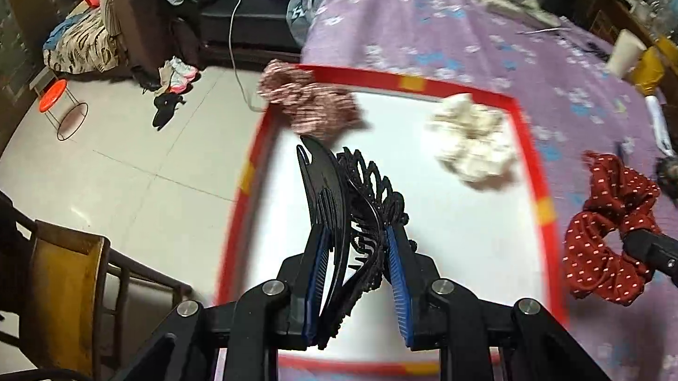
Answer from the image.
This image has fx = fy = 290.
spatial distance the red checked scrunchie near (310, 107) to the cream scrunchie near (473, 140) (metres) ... 0.15
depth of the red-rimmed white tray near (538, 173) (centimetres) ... 24
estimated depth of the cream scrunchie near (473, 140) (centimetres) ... 24
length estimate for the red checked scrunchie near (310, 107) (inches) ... 4
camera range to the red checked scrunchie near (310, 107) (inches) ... 9
